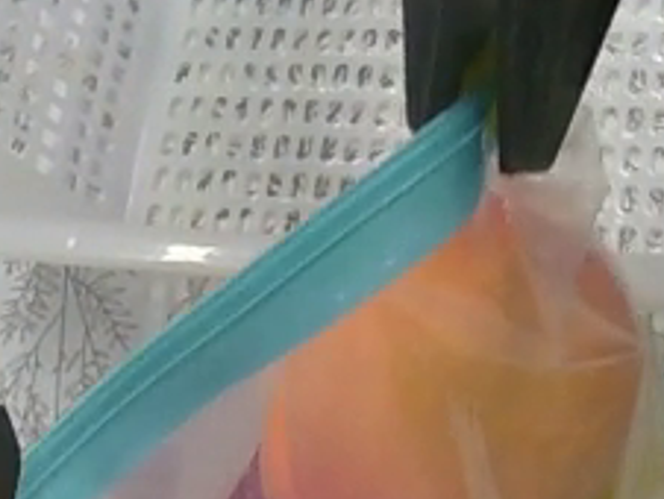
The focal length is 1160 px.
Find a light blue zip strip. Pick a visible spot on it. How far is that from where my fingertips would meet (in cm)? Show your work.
Where the fingertips would meet: pixel (345, 440), depth ~ 14.9 cm
Light blue zip strip: pixel (415, 201), depth ~ 15.2 cm
Ahead = object depth - fingertip depth = 15.2 - 14.9 = 0.3 cm
Right of the fingertips ~ 0.9 cm
Down from the fingertips ~ -3.1 cm
Straight-line distance = sqrt(ahead**2 + right**2 + down**2) = sqrt(0.3**2 + 0.9**2 + (-3.1)**2) = 3.2 cm
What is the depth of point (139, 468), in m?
0.17
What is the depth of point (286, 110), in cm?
46.3
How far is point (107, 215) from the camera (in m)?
0.45
